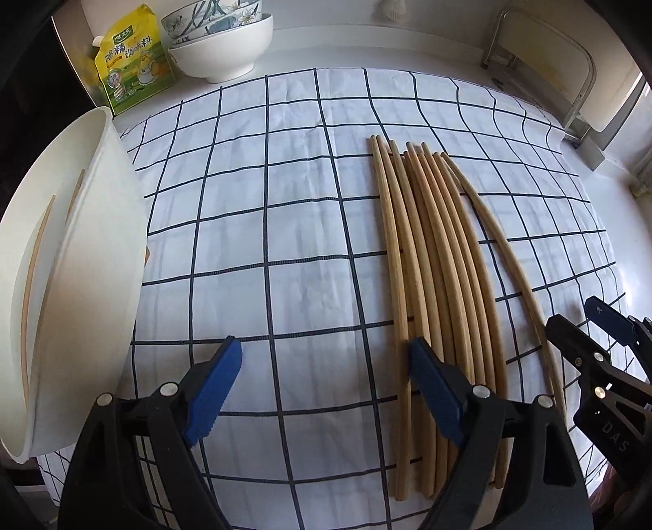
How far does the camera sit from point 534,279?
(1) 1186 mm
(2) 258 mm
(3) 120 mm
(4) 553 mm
3
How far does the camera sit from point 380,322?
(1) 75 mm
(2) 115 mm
2
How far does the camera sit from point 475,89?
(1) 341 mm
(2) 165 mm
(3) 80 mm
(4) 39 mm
2
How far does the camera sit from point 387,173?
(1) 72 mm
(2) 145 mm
2
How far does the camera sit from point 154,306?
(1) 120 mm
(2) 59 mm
1
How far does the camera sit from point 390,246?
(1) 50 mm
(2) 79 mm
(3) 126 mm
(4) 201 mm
3
